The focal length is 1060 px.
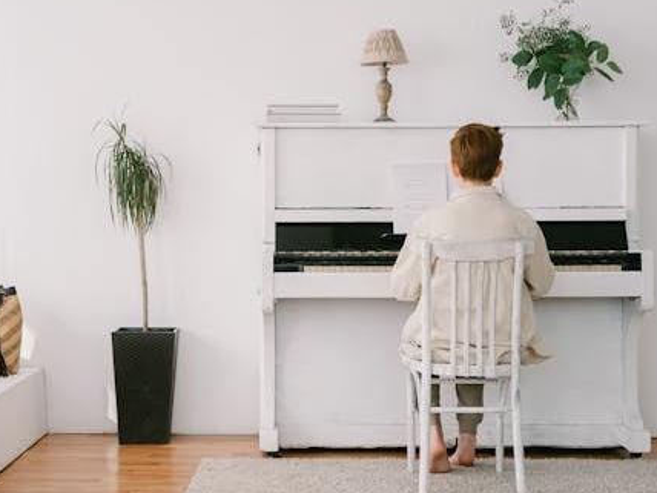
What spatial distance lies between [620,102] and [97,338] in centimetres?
250

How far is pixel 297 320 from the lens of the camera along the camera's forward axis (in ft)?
13.9

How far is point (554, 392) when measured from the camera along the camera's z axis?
14.2ft

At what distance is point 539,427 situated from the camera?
431cm

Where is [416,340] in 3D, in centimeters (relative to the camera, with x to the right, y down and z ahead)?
(29, 31, 357)

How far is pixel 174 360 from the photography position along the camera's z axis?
4468mm

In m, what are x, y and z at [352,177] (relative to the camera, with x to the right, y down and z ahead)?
(0.09, -0.27, 4.20)

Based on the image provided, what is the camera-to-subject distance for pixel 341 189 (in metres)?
4.19

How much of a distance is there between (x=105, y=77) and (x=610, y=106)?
7.22 feet

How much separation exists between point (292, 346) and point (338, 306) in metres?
0.24

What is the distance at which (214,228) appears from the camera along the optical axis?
183 inches

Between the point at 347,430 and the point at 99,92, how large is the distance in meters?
1.82

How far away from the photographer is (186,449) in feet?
14.3

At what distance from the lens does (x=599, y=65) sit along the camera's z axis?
4.68m

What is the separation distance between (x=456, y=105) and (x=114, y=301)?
1.73 metres

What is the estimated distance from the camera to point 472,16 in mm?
4650

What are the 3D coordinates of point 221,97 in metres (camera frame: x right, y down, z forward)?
(-0.47, -0.65, 4.62)

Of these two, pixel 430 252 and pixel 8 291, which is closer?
pixel 430 252

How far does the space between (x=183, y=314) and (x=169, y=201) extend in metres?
0.50

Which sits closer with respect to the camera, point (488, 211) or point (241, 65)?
point (488, 211)
